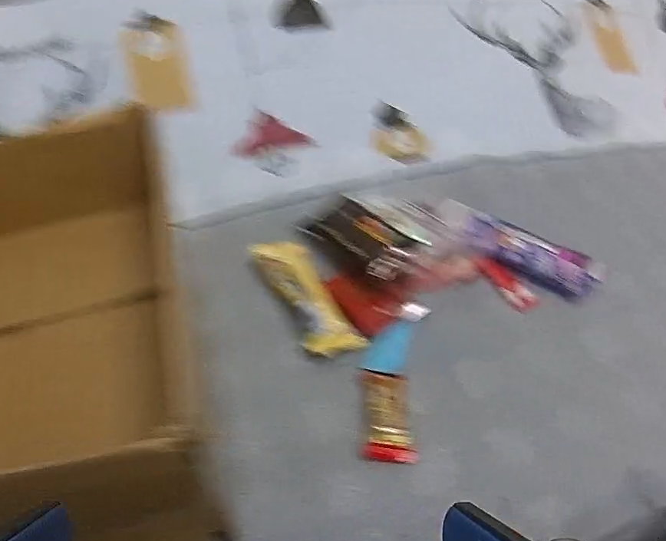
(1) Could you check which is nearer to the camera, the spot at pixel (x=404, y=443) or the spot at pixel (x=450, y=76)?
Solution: the spot at pixel (x=404, y=443)
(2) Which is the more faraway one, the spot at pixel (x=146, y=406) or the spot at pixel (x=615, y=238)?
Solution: the spot at pixel (x=615, y=238)
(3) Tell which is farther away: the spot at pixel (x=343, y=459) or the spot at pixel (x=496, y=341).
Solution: the spot at pixel (x=496, y=341)
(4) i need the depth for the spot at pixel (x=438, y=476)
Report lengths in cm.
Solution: 35.2 centimeters
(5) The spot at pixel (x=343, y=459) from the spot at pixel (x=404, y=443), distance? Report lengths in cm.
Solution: 4.2 centimeters
